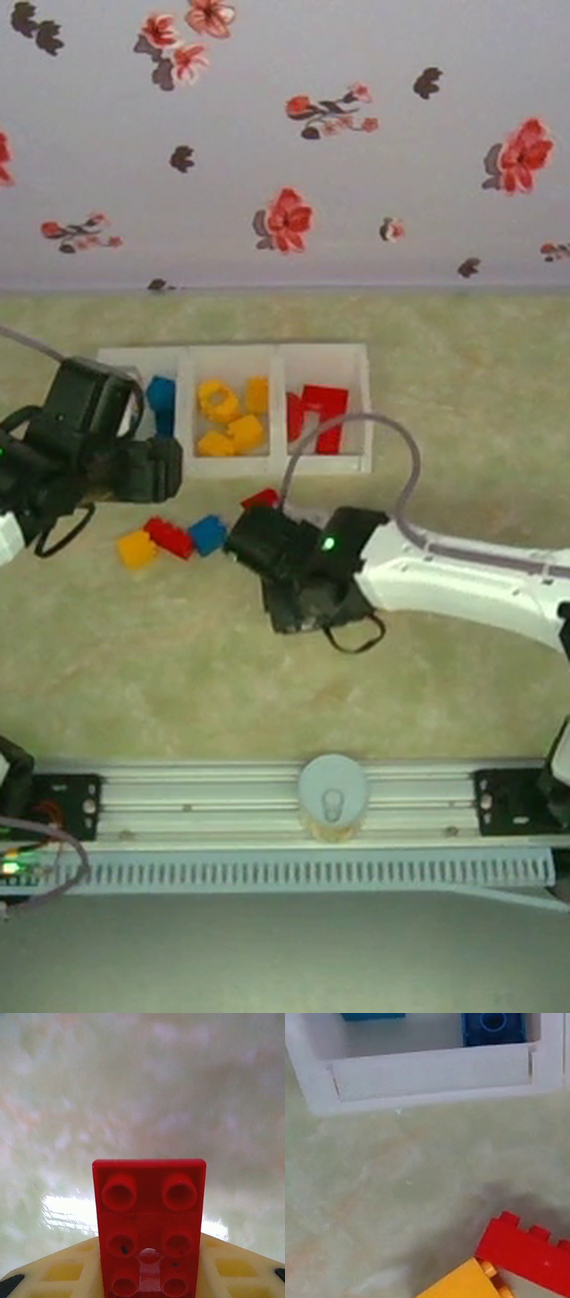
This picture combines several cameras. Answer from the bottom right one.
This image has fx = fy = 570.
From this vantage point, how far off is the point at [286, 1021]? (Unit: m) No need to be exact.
Maybe 0.25 meters.
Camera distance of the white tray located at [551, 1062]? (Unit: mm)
I'd estimate 260 millimeters.
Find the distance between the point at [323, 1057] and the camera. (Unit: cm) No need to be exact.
Roughly 28 centimeters from the viewpoint.
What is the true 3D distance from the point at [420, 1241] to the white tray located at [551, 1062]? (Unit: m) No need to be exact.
roughly 0.11 meters
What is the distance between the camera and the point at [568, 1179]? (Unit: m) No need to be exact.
Estimated at 0.29 meters.
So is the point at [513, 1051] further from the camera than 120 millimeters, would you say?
Yes
